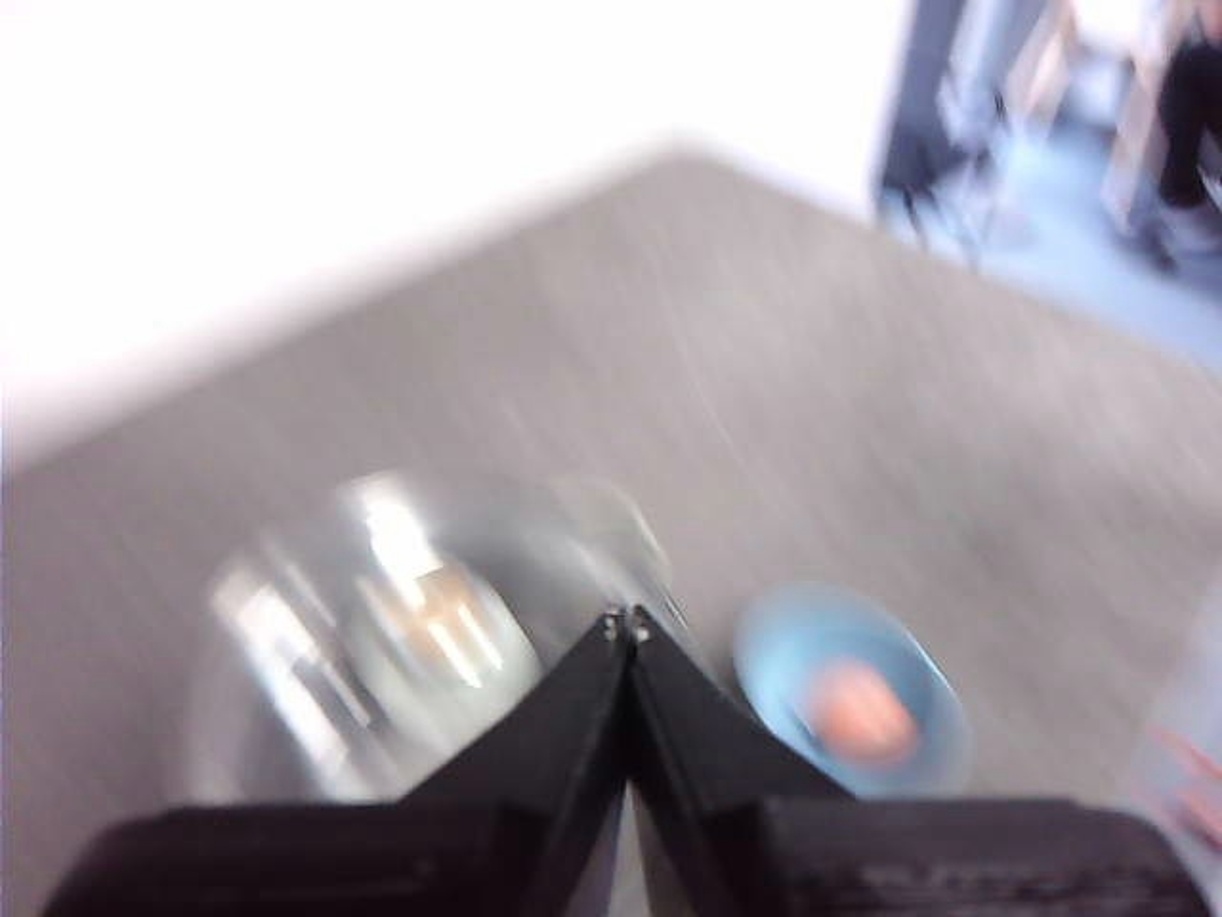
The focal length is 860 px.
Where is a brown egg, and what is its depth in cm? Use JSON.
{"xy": [860, 717], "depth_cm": 51.7}
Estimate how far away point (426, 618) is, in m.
0.36
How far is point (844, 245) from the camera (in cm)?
93.2
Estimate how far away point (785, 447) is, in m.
0.71
